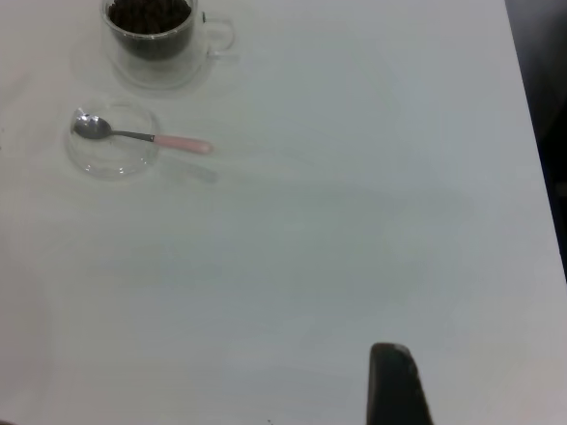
is the surface at (474,409) behind the surface at (333,83) depth-wise
Answer yes or no.
=> No.
From the camera's viewpoint, is the surface at (489,60) closer in than the surface at (142,411)? Answer yes or no.
=> No.
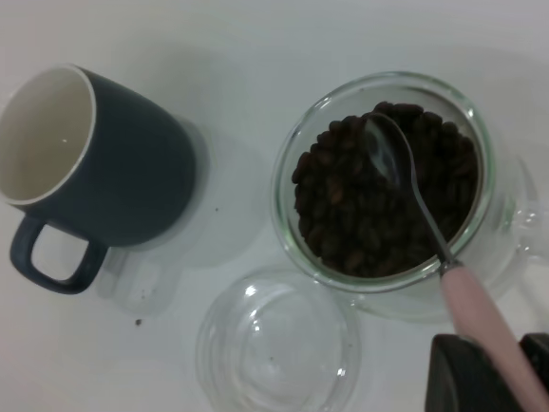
is the surface at (409,16) behind the surface at (144,82) depth-wise
Answer yes or no.
=> No.
From the camera's viewpoint, is the surface at (25,155) closer in than the surface at (23,297)? Answer yes or no.
=> Yes.
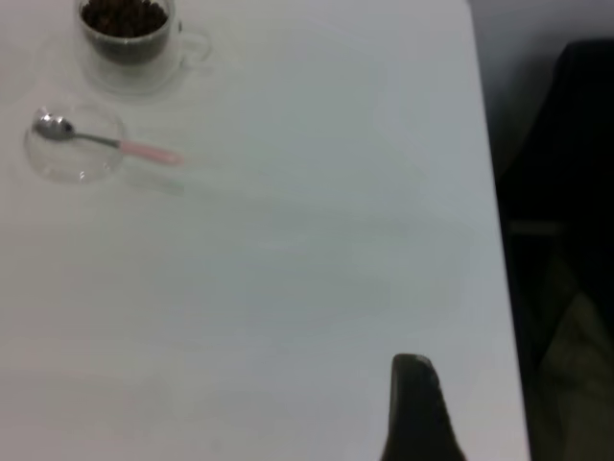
is the surface at (339,272) behind the surface at (489,26) depth-wise
Answer yes or no.
=> No.
From the camera's viewpoint, is the surface at (277,166) closer in than the surface at (50,248)? Answer yes or no.
=> No.
